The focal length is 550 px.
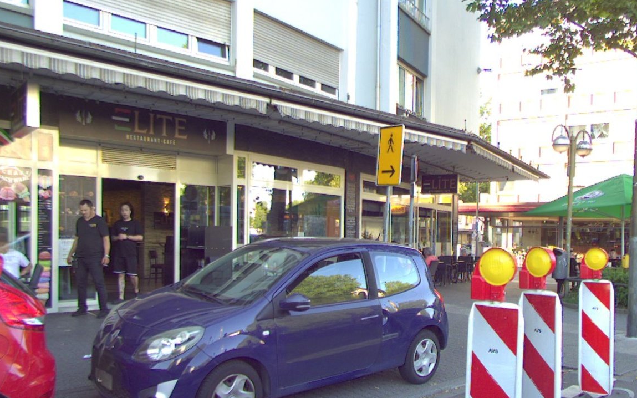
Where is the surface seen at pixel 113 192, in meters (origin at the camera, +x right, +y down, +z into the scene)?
(-6.91, -0.19, 19.07)

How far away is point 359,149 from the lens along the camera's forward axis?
14.2 metres

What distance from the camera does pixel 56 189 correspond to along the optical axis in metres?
9.02

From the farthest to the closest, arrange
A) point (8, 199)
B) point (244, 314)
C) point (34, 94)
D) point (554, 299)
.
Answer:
point (8, 199) > point (34, 94) > point (244, 314) > point (554, 299)

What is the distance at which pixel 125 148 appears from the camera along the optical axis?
1044 cm

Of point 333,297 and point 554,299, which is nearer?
point 554,299

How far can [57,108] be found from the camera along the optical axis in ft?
29.7

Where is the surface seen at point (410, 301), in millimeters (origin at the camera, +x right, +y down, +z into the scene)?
(934, 1008, 5497)

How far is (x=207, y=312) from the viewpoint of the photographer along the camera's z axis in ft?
14.0

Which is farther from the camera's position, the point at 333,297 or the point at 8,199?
the point at 8,199

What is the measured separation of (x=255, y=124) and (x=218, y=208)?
1827 millimetres

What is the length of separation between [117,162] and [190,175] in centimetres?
144

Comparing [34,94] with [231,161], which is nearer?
[34,94]

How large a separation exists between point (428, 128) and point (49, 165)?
23.7 feet

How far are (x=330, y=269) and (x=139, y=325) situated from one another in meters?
2.86

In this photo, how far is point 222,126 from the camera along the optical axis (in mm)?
10859

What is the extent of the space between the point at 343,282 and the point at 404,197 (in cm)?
1144

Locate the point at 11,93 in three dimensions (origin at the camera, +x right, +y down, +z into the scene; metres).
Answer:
(-4.49, -1.46, 8.45)

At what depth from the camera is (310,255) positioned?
194 inches

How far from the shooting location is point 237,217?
1110cm

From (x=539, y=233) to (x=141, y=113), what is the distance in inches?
1477

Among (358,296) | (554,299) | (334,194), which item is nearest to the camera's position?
(554,299)

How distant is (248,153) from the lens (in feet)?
36.8
